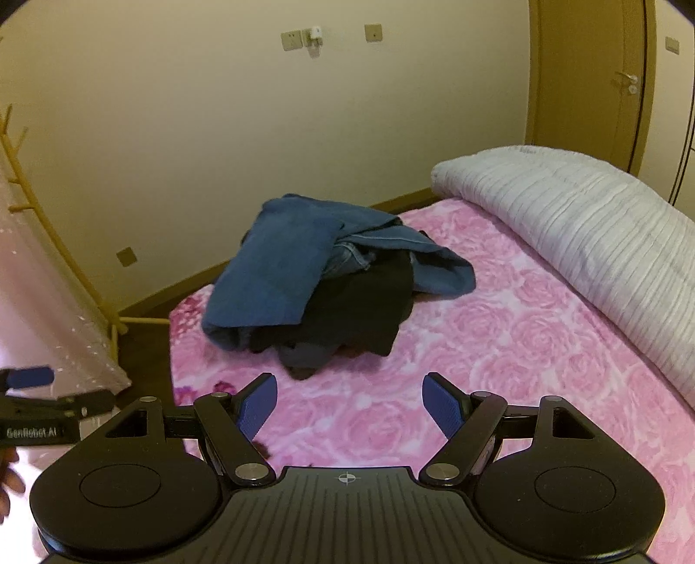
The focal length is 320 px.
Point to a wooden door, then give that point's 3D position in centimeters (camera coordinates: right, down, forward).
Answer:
(586, 78), at (128.8, -123.4, 109.0)

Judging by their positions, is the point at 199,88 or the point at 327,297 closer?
the point at 327,297

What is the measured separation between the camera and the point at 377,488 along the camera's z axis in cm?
5.5

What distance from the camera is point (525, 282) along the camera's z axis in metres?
0.616

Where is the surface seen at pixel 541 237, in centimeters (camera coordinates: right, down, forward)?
(42.0, -14.4, 62.0)

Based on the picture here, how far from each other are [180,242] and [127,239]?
262mm

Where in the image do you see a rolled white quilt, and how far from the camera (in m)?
(586, 242), 0.535 m

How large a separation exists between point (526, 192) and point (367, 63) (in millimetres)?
996

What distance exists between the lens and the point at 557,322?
535 mm

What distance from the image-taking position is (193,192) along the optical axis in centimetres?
120.2

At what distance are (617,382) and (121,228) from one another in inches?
66.90

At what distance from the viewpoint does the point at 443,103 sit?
1409mm

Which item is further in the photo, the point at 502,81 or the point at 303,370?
the point at 502,81

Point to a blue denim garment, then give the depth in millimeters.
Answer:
(282, 277), 487 millimeters

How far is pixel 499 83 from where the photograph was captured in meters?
1.424

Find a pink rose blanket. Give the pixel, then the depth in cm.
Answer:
(499, 347), 52.4 cm

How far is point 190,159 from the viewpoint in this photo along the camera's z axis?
111.3 centimetres

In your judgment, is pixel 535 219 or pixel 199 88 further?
pixel 199 88

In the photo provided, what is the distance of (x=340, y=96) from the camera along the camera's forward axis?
121.5 centimetres

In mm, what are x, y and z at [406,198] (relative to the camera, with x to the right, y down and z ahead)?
(304, -572, 1705)

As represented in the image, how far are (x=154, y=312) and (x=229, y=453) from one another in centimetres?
163.2
